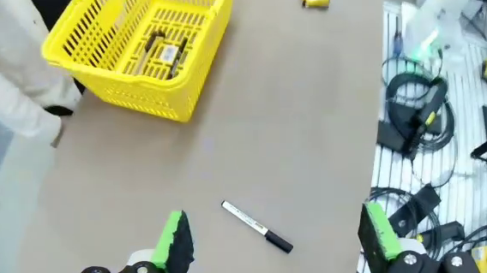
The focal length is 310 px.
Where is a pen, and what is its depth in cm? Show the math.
Pixel: (272, 237)
Edges: (222, 204), (291, 250)
Size in the image = √((291 - 222)² + (250 - 204)²) = 83 px
True size ≈ 13.6 cm
Depth = focal length · true size / size in the image = 310 · 13.6 / 83 = 50.8 cm
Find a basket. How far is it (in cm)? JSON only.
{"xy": [137, 38], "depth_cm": 62.8}
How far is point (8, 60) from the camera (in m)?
0.438
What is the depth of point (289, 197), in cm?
51.4
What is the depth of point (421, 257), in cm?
9.2
